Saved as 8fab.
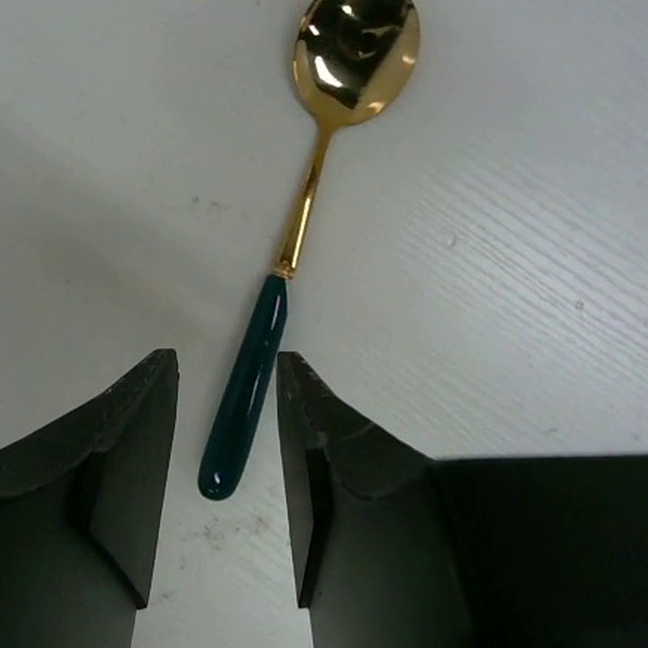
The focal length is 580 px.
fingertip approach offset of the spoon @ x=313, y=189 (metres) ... 0.076
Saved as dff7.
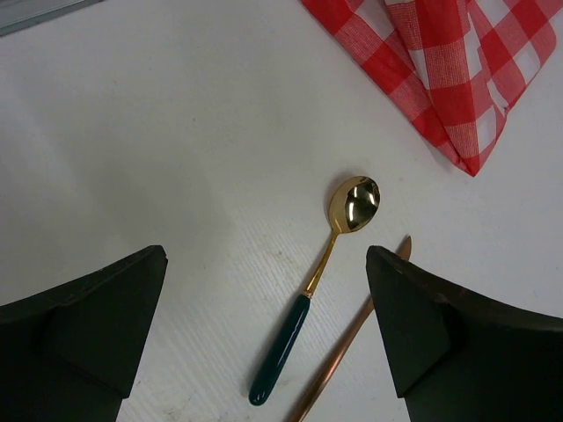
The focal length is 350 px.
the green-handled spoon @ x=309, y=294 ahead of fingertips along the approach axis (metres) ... 0.034
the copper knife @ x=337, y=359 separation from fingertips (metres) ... 0.158
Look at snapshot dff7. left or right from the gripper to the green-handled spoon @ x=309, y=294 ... right
